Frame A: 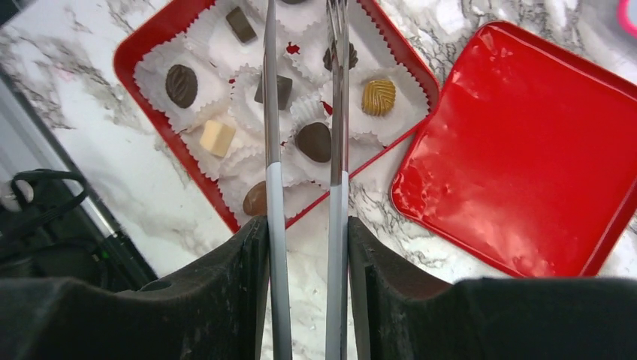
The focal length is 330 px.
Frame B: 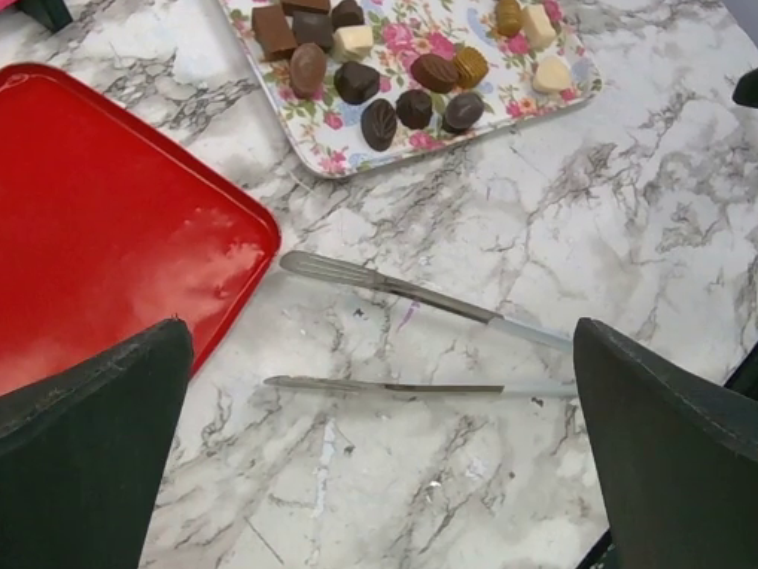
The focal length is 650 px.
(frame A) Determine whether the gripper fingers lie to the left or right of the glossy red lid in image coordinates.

left

